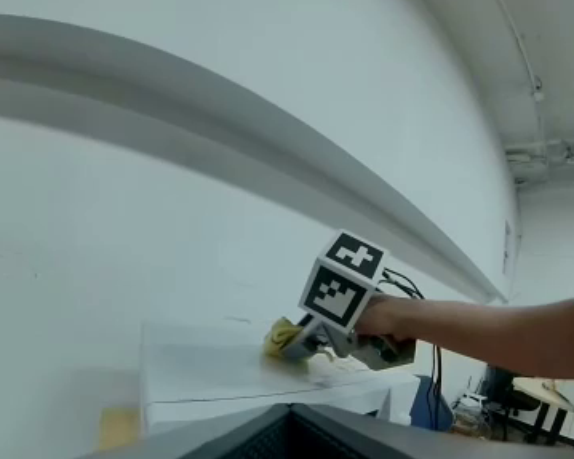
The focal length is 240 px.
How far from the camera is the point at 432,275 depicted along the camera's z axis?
133.7cm

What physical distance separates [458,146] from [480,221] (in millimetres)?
589

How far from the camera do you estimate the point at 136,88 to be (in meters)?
0.503

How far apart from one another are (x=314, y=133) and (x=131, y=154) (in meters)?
0.458

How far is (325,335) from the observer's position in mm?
258

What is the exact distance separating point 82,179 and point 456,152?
177.5cm

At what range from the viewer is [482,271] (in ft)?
4.943

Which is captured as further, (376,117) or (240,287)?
(376,117)

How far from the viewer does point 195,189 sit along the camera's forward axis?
0.606 meters

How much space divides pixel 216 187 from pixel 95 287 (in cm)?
38.3

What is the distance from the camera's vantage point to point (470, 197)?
4.756 feet

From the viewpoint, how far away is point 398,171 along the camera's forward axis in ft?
2.967

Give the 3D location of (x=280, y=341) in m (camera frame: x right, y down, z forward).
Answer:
(-0.008, 0.152, 0.304)

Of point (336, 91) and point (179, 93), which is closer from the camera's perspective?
point (179, 93)

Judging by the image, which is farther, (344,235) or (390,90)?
(390,90)

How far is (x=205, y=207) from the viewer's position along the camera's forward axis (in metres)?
0.616

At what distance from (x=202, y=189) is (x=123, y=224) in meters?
0.212

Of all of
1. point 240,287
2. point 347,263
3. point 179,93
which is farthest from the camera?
point 240,287

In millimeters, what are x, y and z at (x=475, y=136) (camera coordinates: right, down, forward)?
(1496, -827, 1699)

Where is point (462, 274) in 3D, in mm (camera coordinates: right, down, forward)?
(1372, 282, 1627)

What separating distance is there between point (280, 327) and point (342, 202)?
0.698 meters

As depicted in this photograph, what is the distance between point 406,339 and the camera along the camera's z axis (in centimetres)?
24.3

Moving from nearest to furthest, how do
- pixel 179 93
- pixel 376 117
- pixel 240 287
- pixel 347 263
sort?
pixel 347 263
pixel 179 93
pixel 240 287
pixel 376 117
